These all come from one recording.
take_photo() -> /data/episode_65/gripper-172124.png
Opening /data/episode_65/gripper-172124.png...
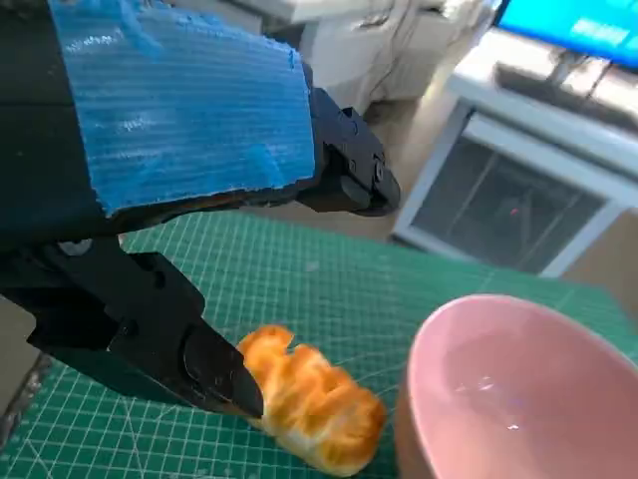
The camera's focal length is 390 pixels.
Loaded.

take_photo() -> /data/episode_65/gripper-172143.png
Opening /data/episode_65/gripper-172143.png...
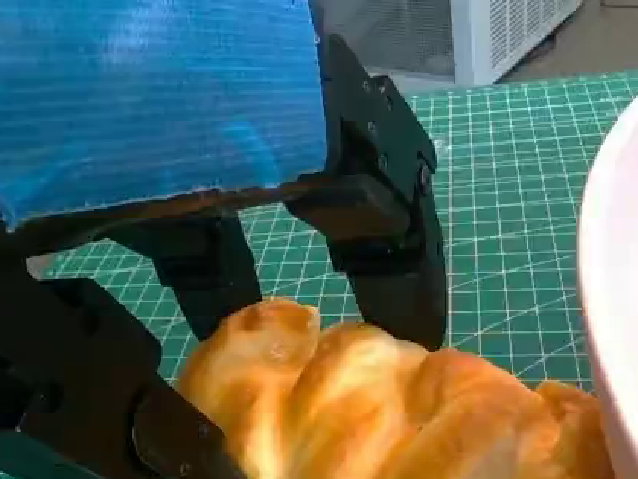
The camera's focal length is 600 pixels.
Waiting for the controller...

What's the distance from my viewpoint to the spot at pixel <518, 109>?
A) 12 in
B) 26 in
A) 12 in
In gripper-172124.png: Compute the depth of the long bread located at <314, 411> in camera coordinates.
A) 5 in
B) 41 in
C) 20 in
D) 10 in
D) 10 in
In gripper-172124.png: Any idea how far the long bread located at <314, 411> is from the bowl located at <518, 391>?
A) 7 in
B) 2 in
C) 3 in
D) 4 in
A) 7 in
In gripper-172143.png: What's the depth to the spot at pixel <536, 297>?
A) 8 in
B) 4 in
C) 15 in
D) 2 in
A) 8 in
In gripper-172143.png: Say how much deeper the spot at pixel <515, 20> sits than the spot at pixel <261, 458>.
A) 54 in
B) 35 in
A) 54 in
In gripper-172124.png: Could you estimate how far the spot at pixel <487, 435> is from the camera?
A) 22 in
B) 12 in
B) 12 in
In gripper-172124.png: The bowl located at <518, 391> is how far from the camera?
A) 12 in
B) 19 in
A) 12 in
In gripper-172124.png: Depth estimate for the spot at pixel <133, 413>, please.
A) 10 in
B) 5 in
A) 10 in
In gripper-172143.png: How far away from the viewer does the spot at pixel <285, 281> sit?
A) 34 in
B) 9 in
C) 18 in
B) 9 in
